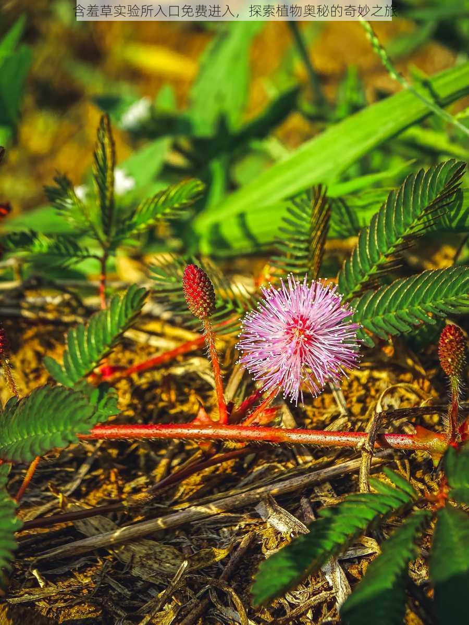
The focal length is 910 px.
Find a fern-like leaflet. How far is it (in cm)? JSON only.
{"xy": [328, 537], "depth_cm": 12.1}
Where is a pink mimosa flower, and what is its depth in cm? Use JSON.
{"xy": [298, 338], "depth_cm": 14.1}
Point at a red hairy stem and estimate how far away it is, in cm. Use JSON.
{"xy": [271, 436], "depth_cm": 14.4}
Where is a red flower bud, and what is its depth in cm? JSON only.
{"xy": [198, 291], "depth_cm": 13.8}
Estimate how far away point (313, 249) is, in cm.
15.7
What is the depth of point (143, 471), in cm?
16.5
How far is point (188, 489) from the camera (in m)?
0.158
